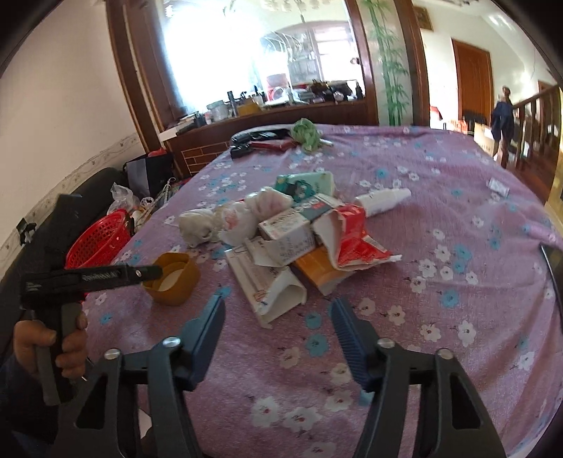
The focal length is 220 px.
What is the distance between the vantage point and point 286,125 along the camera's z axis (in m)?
0.69

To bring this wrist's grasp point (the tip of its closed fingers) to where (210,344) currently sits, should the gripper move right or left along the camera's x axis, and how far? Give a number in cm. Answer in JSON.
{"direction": "left", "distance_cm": 3.1}

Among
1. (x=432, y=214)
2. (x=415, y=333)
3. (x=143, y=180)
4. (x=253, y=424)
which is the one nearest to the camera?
(x=253, y=424)

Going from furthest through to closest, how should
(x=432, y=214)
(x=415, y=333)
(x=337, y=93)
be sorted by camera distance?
(x=337, y=93) > (x=432, y=214) > (x=415, y=333)

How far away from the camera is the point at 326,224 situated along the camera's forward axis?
18.3 cm

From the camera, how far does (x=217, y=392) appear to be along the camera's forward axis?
0.465ft

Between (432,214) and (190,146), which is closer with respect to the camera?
(432,214)

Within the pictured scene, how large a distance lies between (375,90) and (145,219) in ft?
3.95

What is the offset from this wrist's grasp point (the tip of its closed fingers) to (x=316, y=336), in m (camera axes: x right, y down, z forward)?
(0.033, 0.044, 0.044)

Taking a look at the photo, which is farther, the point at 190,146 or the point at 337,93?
the point at 190,146

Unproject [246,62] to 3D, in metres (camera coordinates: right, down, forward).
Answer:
(-0.170, -0.970, 0.852)

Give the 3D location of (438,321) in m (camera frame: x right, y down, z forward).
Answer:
(0.147, 0.071, 0.148)

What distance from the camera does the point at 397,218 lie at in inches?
10.39

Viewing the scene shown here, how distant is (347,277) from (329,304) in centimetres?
3.2

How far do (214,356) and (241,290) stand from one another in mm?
80

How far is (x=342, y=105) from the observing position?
0.73 meters

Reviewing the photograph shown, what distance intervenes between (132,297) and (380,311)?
31.7 centimetres

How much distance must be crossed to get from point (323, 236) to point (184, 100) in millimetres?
1517

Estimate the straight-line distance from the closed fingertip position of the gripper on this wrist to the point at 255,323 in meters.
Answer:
0.08

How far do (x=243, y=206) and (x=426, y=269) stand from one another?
0.722 feet

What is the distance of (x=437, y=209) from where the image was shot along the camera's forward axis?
258 mm

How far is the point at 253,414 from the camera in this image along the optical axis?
12.3 cm

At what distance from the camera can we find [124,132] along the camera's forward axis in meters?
1.24

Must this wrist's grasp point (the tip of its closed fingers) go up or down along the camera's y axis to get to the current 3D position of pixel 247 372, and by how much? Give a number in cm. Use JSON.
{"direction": "down", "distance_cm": 7.1}

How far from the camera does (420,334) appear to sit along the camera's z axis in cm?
14.5

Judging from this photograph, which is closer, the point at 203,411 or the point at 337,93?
the point at 203,411

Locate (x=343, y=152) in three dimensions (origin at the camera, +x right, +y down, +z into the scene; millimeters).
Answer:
(162, -224, 481)
